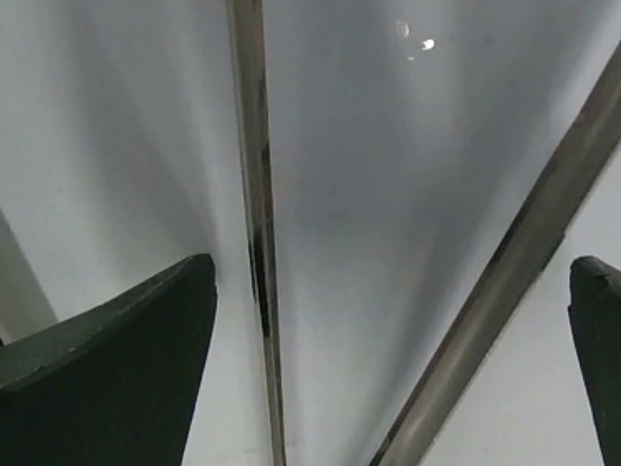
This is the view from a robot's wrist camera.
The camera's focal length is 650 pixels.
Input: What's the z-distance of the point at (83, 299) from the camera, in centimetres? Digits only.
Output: 16.2
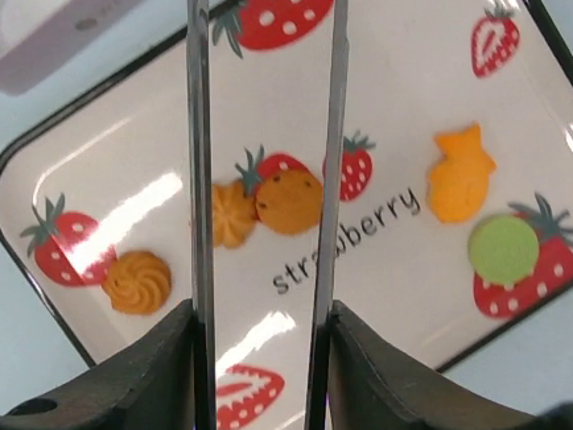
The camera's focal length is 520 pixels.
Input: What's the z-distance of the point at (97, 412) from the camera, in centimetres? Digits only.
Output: 6.7
